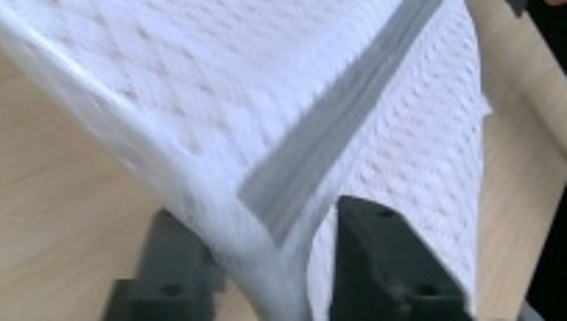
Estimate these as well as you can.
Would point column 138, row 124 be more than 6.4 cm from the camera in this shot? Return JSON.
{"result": true}
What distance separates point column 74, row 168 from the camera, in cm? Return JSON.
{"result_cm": 15.9}
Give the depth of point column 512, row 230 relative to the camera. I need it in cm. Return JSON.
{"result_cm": 35.7}
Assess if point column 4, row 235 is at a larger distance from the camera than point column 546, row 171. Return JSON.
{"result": false}
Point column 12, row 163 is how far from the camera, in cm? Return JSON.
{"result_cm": 14.7}
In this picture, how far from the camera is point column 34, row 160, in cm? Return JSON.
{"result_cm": 15.2}
